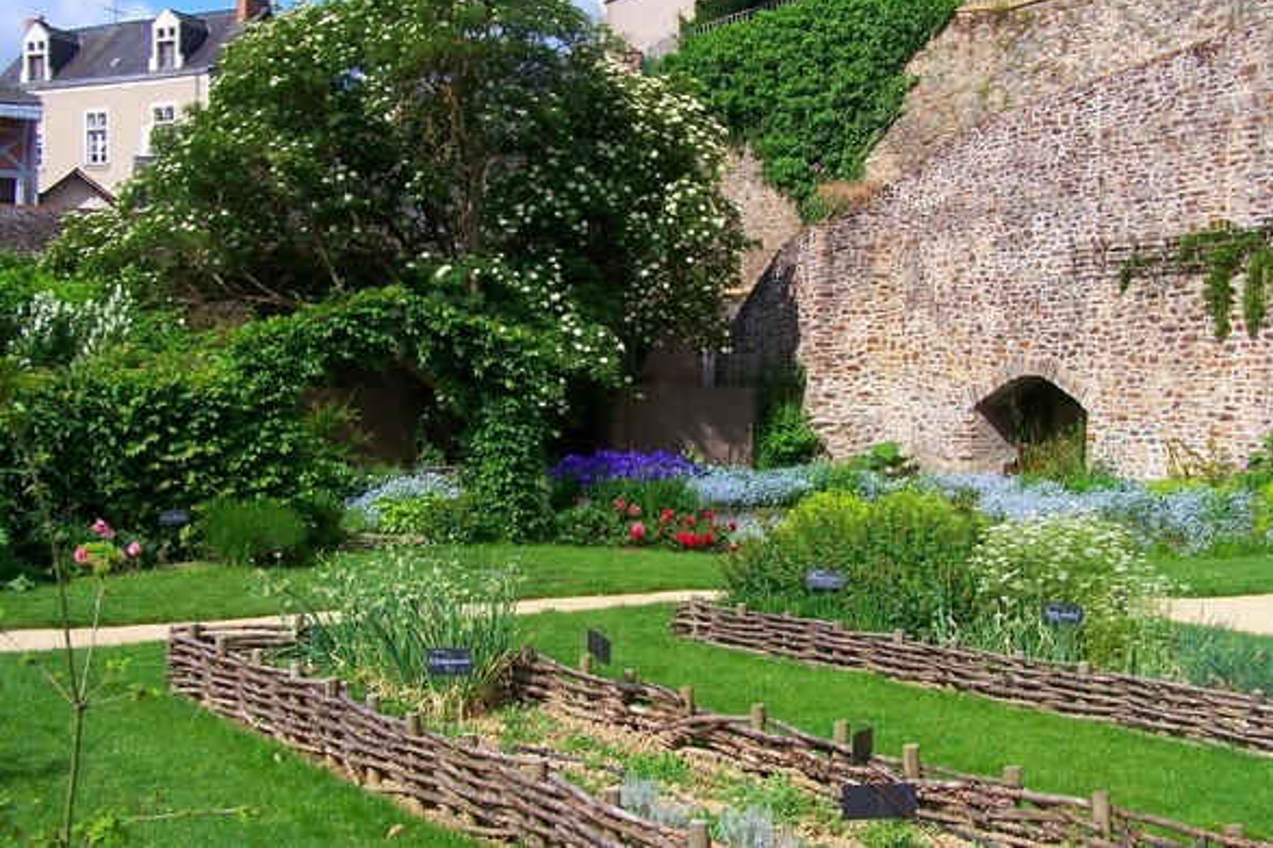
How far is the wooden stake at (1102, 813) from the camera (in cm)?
543.4
